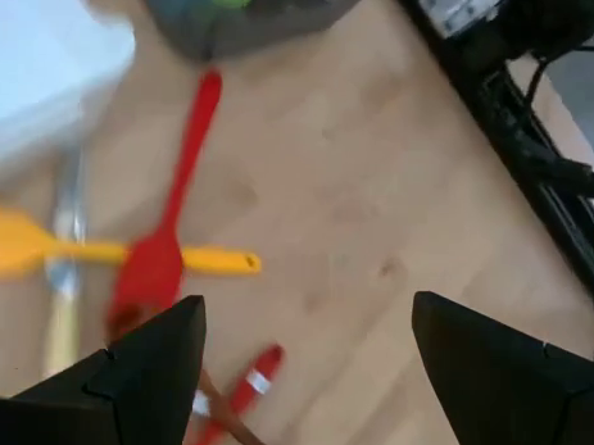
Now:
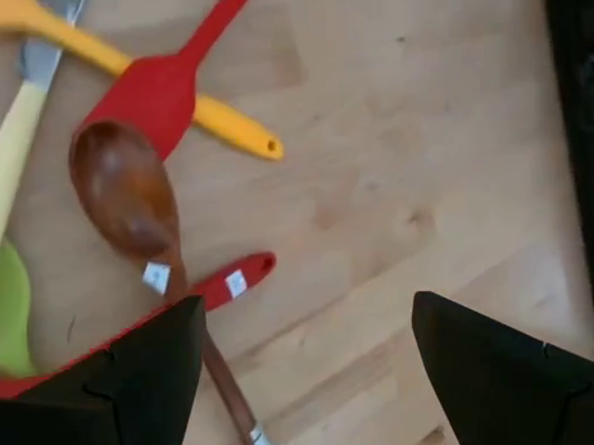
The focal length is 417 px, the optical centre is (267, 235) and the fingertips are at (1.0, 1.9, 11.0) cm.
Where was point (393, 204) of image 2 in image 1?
[364, 267]
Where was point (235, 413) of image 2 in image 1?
out of view
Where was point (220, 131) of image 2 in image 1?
[206, 268]
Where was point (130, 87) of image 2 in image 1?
[135, 270]
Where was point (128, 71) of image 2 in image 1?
[130, 257]
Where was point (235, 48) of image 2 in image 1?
[198, 200]
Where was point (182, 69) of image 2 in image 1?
[166, 237]
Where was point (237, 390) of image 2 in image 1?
out of view
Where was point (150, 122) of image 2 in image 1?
[155, 290]
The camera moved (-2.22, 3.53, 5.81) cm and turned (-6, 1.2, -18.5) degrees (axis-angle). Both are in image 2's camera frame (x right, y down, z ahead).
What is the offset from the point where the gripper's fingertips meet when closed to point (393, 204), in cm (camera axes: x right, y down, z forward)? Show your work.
Match in image 1: (364, 267)
Lens distortion: small
Corrected for the turn = (364, 267) rotated by (6, -1.2, 18.5) degrees = (346, 251)
Parallax in x = 346 - 393 = -47 px
Pixels from centre = 346 - 267 = 79 px
Depth = (focal length * move right - pixels from centre * move ahead) / parallax = (417 * (-2.22) - 79 * 5.81) / (-47) = (-925.74 - 458.99) / (-47) = -1384.73 / (-47) = 29.5 cm
Right of the camera = (x - centre x) * depth / focal length = (393 - 267) * 29.5 / 417 = 8.9 cm
Down from the camera = (y - centre y) * depth / focal length = (204 - 235) * 29.5 / 417 = -2.2 cm
Offset = (right, down, depth) - fingertips = (8.9, -2.2, 29.5) - (1.0, 1.9, 11.0) = (7.9, -4.1, 18.5) cm
Between the fingers? no
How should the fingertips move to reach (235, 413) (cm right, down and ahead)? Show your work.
Match in image 1: out of view, so can't triangulate
Depth: about 23.6 cm
Right of the camera = (x - centre x) * depth / focal length = (235 - 267) * 23.6 / 417 = -1.8 cm
Down from the camera = (y - centre y) * depth / focal length = (413 - 235) * 23.6 / 417 = 10.1 cm
Offset = (right, down, depth) - fingertips = (-1.8, 10.1, 23.6) - (1.0, 1.9, 11.0) = (-2.8, 8.2, 12.6) cm
Between the fingers? no
